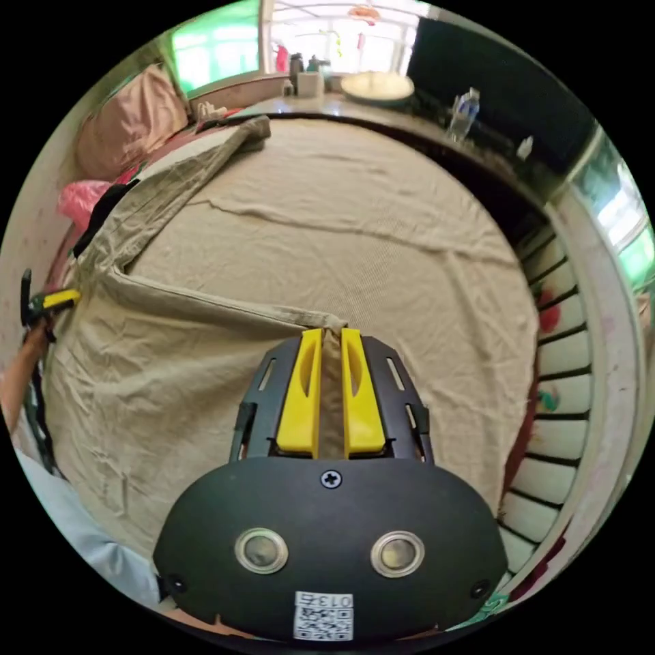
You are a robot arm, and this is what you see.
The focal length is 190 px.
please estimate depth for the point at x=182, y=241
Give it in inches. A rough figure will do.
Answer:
9
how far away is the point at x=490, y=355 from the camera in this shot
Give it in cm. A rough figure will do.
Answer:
20
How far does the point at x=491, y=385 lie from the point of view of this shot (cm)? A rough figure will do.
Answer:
19
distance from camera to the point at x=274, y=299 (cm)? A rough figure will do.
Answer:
22
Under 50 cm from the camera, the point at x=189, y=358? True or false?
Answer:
True.
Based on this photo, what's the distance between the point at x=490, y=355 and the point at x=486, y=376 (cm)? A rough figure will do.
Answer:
3
